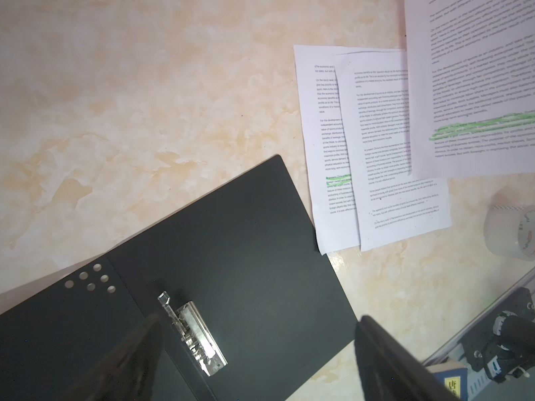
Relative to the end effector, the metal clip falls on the left.
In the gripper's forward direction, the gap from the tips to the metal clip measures 14 centimetres.
